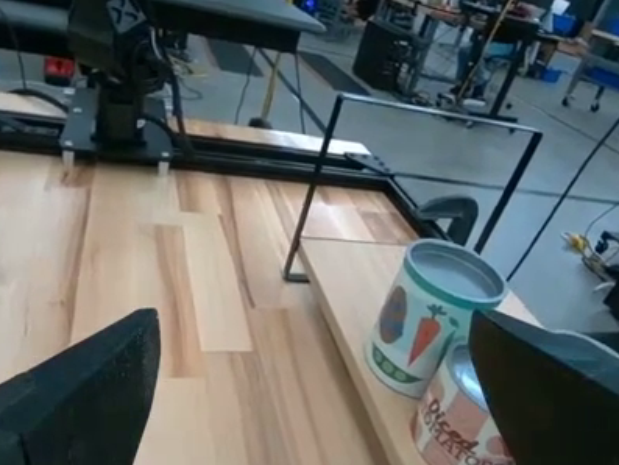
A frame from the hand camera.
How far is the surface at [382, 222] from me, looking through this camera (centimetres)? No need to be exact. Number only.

64

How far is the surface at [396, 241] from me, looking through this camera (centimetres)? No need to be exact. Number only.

61

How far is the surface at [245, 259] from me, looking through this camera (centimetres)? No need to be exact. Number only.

50

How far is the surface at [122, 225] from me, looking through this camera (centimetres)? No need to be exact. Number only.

49

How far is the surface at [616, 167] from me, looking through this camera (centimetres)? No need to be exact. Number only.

424

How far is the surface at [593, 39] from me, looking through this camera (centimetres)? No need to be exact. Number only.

483

